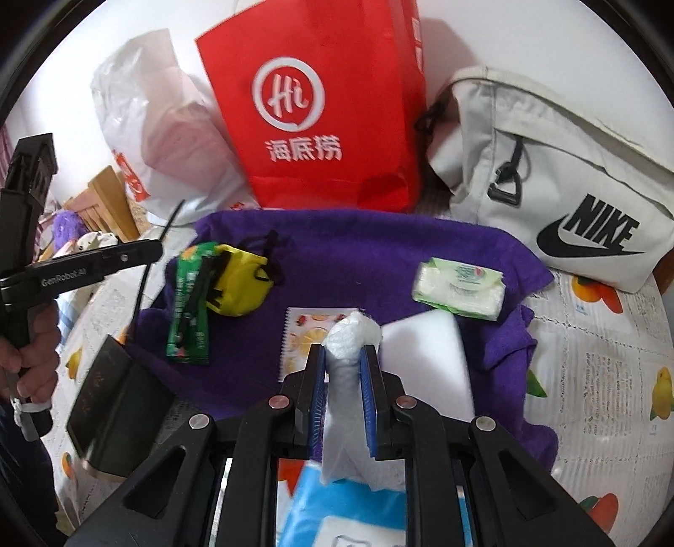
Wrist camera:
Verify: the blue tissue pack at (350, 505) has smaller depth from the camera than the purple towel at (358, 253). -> yes
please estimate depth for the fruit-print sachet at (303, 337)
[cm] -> ~20.1 cm
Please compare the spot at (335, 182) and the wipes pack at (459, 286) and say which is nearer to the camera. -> the wipes pack at (459, 286)
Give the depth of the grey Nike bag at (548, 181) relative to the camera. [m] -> ~0.156 m
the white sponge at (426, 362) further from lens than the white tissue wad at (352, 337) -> yes
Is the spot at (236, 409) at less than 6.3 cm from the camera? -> no
